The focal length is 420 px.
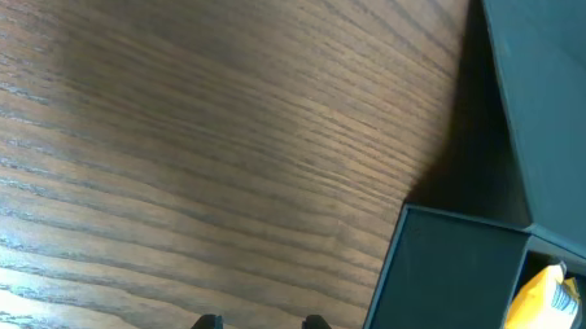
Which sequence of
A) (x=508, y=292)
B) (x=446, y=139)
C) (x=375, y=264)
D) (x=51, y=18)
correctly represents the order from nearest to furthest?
1. (x=51, y=18)
2. (x=508, y=292)
3. (x=375, y=264)
4. (x=446, y=139)

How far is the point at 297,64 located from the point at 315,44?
0.053 feet

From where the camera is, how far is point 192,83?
0.200 m

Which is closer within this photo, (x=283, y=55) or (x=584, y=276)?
(x=283, y=55)

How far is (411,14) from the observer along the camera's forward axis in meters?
0.271

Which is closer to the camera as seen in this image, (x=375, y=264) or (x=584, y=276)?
(x=375, y=264)

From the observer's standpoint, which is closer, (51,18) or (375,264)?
(51,18)

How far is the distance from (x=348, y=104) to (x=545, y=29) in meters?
0.195

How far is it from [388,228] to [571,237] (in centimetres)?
9.8

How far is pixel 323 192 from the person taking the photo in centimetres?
24.7

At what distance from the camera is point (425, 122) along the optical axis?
0.286 m

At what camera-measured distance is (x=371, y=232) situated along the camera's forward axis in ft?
0.883

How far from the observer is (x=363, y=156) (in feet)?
0.855

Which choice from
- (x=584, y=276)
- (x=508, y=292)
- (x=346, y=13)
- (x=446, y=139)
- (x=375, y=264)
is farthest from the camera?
(x=584, y=276)

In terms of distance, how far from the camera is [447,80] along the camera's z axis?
29.3 cm

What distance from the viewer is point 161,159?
7.68 inches

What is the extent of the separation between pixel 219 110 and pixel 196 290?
92 millimetres

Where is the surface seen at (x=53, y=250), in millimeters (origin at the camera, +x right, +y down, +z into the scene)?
(-104, 37, 173)

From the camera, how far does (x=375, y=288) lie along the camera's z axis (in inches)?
10.82

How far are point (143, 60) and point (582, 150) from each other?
288 millimetres

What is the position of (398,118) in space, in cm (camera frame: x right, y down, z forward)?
(6.6, -2.9, 27.3)

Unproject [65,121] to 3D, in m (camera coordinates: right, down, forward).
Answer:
(-0.097, -0.019, 0.172)
